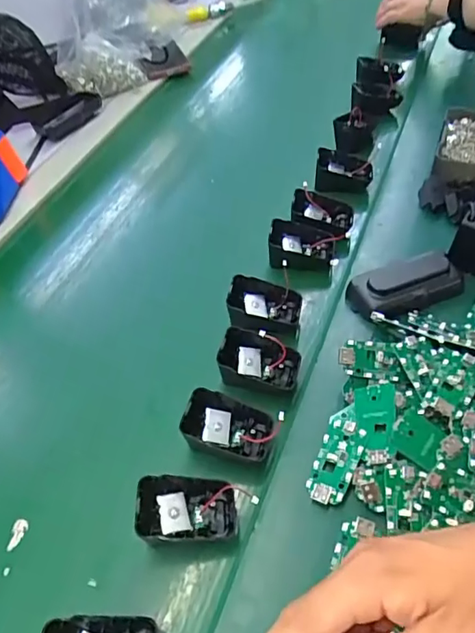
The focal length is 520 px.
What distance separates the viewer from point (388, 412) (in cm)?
40.2

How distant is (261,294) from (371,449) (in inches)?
7.18

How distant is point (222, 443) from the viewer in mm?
418

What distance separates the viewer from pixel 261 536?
0.370m

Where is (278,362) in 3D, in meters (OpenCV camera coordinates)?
(0.036, 0.040, 0.457)

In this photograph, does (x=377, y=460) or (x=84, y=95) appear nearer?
(x=377, y=460)

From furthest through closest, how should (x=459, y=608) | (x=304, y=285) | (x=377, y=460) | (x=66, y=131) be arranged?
(x=66, y=131)
(x=304, y=285)
(x=377, y=460)
(x=459, y=608)

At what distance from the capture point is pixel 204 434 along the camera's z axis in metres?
0.422

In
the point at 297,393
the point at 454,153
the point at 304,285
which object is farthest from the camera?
the point at 454,153

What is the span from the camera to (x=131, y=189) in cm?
66.6

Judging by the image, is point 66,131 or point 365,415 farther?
point 66,131

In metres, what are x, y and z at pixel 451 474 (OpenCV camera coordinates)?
(0.146, 0.108, 0.361)

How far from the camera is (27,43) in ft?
2.666

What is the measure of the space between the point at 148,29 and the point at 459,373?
70.3 centimetres

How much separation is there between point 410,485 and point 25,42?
0.837 metres

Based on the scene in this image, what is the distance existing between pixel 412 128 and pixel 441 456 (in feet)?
1.571

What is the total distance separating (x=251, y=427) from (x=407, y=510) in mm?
128

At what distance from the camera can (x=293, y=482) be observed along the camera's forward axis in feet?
1.307

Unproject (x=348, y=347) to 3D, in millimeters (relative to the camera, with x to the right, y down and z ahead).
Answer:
(92, 26, 433)

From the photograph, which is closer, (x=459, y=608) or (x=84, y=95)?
(x=459, y=608)

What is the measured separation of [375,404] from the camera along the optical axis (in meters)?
0.412

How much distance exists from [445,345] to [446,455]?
0.098m

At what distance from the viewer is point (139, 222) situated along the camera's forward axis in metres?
0.650
